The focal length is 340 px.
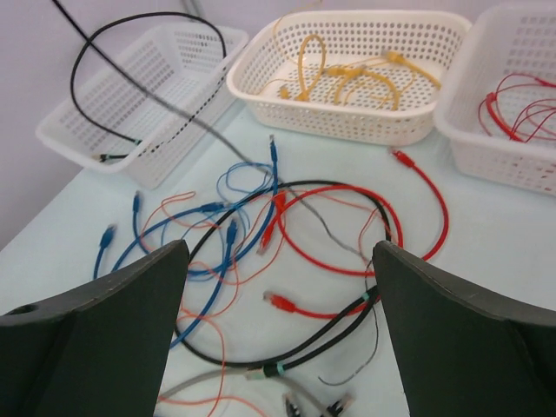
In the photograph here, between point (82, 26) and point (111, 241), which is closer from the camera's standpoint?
point (111, 241)

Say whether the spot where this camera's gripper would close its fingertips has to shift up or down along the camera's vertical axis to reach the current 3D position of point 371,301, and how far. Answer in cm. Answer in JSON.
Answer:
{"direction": "down", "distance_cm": 8.3}

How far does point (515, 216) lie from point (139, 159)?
50.4cm

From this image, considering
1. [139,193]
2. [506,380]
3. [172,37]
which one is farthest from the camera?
[172,37]

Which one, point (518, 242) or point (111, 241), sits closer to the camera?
point (518, 242)

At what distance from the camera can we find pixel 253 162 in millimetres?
555

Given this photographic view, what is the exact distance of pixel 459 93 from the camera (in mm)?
410

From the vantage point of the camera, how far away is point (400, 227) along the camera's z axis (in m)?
0.42

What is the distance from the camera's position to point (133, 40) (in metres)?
0.71

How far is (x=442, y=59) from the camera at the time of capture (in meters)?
0.54

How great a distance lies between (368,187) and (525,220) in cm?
18.7

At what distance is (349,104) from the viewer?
56.9 centimetres

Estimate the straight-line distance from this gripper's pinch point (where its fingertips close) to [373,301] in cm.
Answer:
26.1

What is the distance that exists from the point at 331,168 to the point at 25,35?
0.56 meters

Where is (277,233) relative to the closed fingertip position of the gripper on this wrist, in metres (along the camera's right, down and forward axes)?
(-0.005, 0.014, 0.319)

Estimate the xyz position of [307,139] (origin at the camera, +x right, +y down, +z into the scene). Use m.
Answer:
(0.041, -0.116, 0.553)

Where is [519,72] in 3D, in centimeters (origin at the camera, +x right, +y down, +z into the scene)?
(35.1, -20.4, 49.5)

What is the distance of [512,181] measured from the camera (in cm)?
40.2

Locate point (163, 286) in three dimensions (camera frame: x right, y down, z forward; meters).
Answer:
(-0.042, 0.027, 0.121)

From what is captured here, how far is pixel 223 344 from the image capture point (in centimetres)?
39.9

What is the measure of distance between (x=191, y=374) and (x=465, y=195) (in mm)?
398

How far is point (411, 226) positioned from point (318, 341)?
7.16 inches

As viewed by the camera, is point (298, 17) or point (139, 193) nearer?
point (139, 193)

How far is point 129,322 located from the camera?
0.312ft

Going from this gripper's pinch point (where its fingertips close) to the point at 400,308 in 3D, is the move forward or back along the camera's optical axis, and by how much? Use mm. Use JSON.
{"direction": "back", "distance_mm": 33}

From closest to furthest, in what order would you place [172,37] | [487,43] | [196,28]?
[487,43]
[196,28]
[172,37]

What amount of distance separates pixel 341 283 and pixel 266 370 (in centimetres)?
13.0
